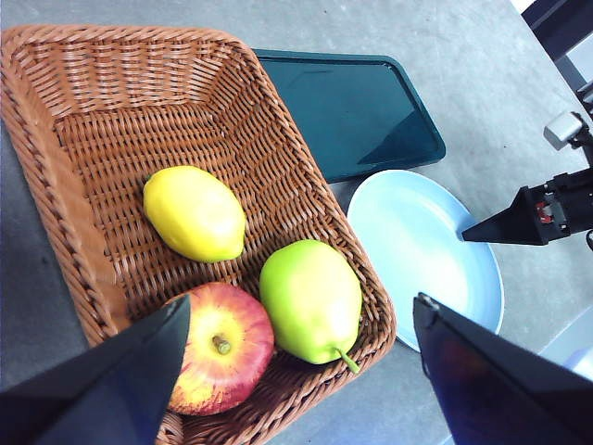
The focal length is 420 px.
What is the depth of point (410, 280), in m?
0.422
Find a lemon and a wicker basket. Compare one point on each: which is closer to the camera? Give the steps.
Lemon: pixel (195, 213), depth ≈ 27.3 cm
Wicker basket: pixel (75, 241), depth ≈ 22.9 cm
Depths: 22.9 < 27.3
Answer: wicker basket
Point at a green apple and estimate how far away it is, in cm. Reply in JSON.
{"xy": [310, 297], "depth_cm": 26.2}
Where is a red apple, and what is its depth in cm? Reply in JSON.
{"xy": [223, 344], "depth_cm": 23.5}
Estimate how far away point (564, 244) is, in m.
0.597
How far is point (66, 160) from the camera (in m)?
0.296
